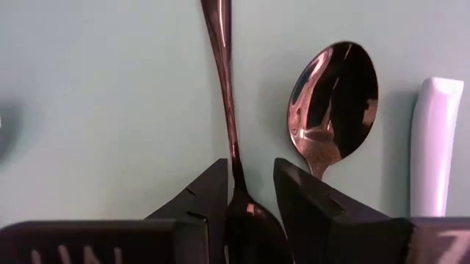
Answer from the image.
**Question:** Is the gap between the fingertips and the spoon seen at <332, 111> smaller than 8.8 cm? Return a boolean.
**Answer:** True

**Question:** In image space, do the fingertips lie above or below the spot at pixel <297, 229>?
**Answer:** Above

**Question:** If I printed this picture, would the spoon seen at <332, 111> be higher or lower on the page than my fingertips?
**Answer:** Higher

